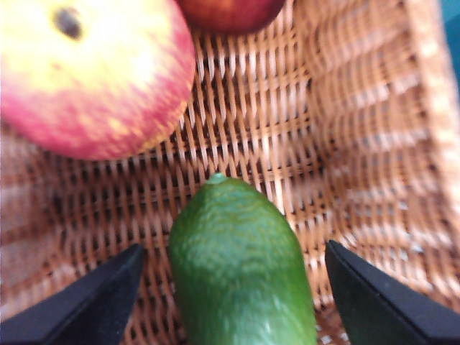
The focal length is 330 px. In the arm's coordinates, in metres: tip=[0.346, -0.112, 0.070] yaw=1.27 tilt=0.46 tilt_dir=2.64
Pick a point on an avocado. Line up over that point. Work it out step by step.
Avocado: at (240, 277)
Spot straight below the gripper: (237, 251)
Gap right in the image ≈ -0.001 m
Gap up in the image ≈ -0.007 m
Image right, in the arm's axes = (cos(yaw), sin(yaw)) = (cos(1.27), sin(1.27)) = (0.296, 0.955)
Image up, in the arm's axes = (-sin(yaw), cos(yaw)) = (-0.955, 0.296)
Move = gap right × image right + gap up × image up = -0.001 × (0.296, 0.955) + (-0.007) × (-0.955, 0.296) = (0.006, -0.003) m
Target = tip + move = (0.346, -0.112) + (0.006, -0.003) = (0.352, -0.115) m
Distance to move = √(0.006² + (-0.003)²) = 0.007 m
Already lined up (within 0.02 m)? 0.007 < 0.02, so yes
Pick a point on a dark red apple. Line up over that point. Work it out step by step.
Dark red apple: at (230, 11)
Spot straight below the gripper: (237, 251)
Gap right in the image ≈ -0.004 m
Gap up in the image ≈ 0.090 m
Image right, in the arm's axes = (cos(yaw), sin(yaw)) = (cos(1.27), sin(1.27)) = (0.296, 0.955)
Image up, in the arm's axes = (-sin(yaw), cos(yaw)) = (-0.955, 0.296)
Move = gap right × image right + gap up × image up = -0.004 × (0.296, 0.955) + 0.090 × (-0.955, 0.296) = (-0.087, 0.023) m
Target = tip + move = (0.346, -0.112) + (-0.087, 0.023) = (0.259, -0.089) m
Distance to move = √((-0.087)² + 0.023²) = 0.090 m
Already lined up (within 0.02 m)? 0.090 ≥ 0.02, so no
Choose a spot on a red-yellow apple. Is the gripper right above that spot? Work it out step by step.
Red-yellow apple: at (86, 72)
Spot straight below the gripper: (237, 251)
Gap right in the image ≈ -0.047 m
Gap up in the image ≈ 0.056 m
Image right, in the arm's axes = (cos(yaw), sin(yaw)) = (cos(1.27), sin(1.27)) = (0.296, 0.955)
Image up, in the arm's axes = (-sin(yaw), cos(yaw)) = (-0.955, 0.296)
Move = gap right × image right + gap up × image up = -0.047 × (0.296, 0.955) + 0.056 × (-0.955, 0.296) = (-0.067, -0.028) m
Target = tip + move = (0.346, -0.112) + (-0.067, -0.028) = (0.279, -0.140) m
Distance to move = √((-0.067)² + (-0.028)²) = 0.073 m
Lined up (within 0.02 m)? 0.073 ≥ 0.02, so no
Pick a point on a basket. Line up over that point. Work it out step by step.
Basket: at (359, 144)
Spot straight below the gripper: (237, 251)
Gap right in the image ≈ 0.058 m
Gap up in the image ≈ 0.044 m
Image right, in the arm's axes = (cos(yaw), sin(yaw)) = (cos(1.27), sin(1.27)) = (0.296, 0.955)
Image up, in the arm's axes = (-sin(yaw), cos(yaw)) = (-0.955, 0.296)
Move = gap right × image right + gap up × image up = 0.058 × (0.296, 0.955) + 0.044 × (-0.955, 0.296) = (-0.025, 0.068) m
Target = tip + move = (0.346, -0.112) + (-0.025, 0.068) = (0.321, -0.044) m
Distance to move = √((-0.025)² + 0.068²) = 0.072 m
Already lined up (within 0.02 m)? 0.072 ≥ 0.02, so no
